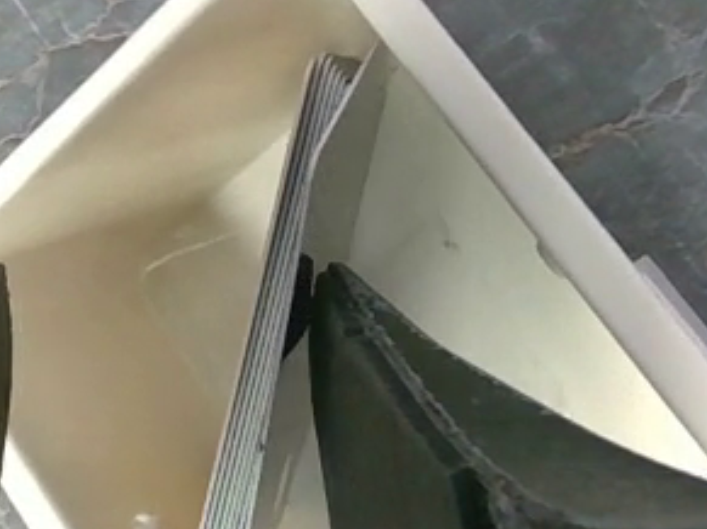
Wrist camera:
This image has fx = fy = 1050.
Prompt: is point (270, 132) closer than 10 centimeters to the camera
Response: Nope.

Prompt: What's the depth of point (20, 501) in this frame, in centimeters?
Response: 16.5

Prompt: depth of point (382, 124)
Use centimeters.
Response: 20.3

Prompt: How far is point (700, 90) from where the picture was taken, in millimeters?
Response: 188

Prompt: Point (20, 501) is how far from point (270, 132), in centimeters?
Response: 8.2

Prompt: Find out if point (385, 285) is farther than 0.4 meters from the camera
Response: Nope.

